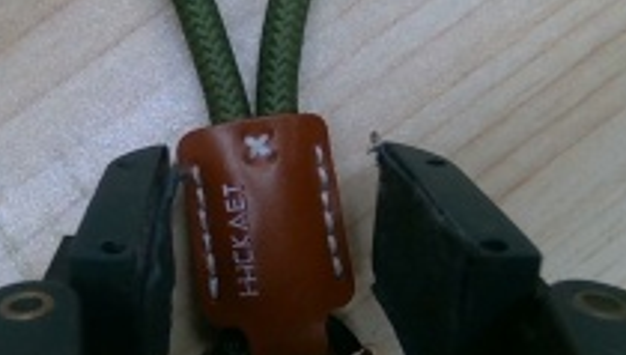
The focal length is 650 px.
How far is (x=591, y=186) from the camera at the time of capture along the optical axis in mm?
125

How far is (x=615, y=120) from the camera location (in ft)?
0.41

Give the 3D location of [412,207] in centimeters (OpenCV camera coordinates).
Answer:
(1.2, 0.4, 8.5)

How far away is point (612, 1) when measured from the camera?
0.418 ft

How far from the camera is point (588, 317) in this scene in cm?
7.0

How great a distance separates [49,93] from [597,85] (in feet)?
0.33

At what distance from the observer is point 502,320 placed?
0.250 feet

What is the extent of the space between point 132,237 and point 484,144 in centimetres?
7.3

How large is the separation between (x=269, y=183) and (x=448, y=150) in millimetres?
44

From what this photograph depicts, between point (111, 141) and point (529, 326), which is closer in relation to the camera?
point (529, 326)

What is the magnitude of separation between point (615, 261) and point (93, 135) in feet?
0.31

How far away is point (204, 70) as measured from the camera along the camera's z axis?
0.11 m

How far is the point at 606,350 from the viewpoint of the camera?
66 millimetres

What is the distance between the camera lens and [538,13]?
12.5 centimetres

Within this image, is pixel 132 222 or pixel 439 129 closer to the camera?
pixel 132 222

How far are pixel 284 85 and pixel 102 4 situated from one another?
0.04 metres

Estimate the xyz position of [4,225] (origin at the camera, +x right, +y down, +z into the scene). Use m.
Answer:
(-0.055, 0.009, 0.108)

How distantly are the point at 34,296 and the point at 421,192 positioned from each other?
48mm

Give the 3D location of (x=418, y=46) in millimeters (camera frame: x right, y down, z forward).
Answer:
(19, -24, 121)

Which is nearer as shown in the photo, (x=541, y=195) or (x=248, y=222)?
(x=248, y=222)

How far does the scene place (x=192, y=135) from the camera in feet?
0.30
